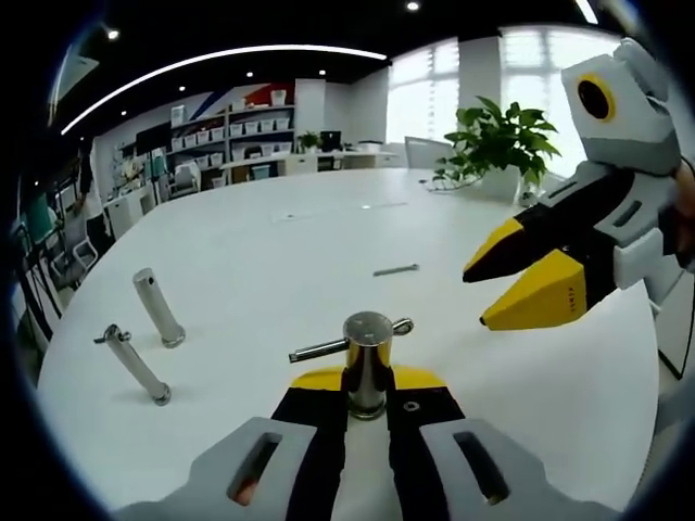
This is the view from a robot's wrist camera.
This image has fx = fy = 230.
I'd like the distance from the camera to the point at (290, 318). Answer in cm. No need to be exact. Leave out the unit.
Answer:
18
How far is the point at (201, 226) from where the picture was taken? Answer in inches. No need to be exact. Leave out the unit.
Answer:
15
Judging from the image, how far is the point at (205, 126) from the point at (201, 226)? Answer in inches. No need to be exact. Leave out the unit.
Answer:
205
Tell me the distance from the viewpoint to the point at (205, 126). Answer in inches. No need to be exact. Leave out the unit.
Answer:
135
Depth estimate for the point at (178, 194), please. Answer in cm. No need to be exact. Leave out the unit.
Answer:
319
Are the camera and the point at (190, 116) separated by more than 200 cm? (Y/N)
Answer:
Y
